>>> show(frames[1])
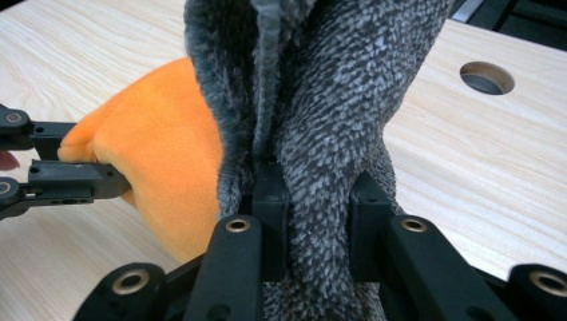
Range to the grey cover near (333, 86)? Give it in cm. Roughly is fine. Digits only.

7

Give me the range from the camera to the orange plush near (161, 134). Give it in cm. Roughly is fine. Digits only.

10

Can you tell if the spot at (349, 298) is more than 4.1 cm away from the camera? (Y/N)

Y

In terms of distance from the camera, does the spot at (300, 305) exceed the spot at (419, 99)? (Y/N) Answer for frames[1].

N

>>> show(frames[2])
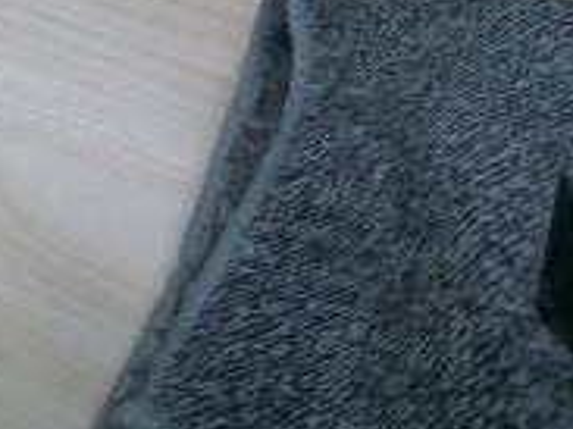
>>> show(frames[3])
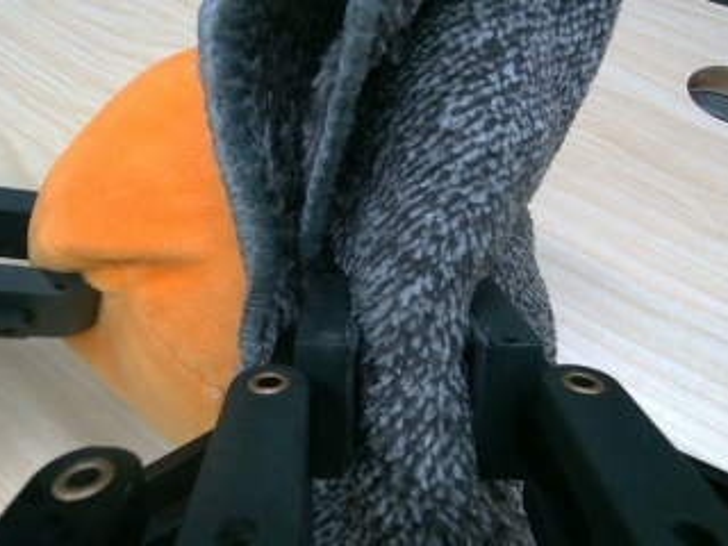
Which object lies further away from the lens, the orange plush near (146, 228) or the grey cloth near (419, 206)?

orange plush

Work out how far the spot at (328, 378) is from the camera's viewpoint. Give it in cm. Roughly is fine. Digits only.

7

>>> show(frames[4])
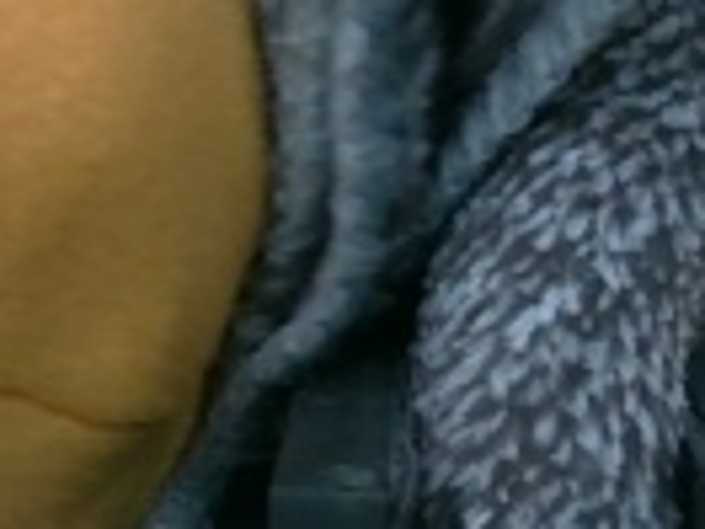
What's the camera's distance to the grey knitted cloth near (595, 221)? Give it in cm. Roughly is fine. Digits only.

8

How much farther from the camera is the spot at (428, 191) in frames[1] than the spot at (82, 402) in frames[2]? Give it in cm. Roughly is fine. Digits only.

6

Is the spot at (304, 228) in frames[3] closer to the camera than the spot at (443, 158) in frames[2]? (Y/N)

Y

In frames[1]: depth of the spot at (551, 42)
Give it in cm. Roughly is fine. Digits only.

102

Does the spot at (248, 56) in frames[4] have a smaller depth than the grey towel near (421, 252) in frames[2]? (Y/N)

Y

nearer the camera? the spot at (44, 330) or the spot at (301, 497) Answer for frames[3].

spot at (301, 497)

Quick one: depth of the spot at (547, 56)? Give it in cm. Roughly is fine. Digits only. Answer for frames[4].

8

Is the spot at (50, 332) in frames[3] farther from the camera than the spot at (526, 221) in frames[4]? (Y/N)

Y

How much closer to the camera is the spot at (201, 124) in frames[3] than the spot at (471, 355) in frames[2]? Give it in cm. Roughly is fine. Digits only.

3

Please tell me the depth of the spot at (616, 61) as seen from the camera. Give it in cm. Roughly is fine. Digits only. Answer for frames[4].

8

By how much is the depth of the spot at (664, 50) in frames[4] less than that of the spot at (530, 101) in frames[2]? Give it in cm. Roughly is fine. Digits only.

8

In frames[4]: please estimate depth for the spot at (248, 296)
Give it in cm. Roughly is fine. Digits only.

9

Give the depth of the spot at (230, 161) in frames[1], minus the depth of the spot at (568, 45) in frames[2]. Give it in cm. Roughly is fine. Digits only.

-8

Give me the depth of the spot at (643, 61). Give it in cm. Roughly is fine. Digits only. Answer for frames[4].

8

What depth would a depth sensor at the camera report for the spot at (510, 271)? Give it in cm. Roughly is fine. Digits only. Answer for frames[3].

10

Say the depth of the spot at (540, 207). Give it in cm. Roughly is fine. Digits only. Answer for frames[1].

21

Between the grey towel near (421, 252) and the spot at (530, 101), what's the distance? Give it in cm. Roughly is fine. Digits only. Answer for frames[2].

4

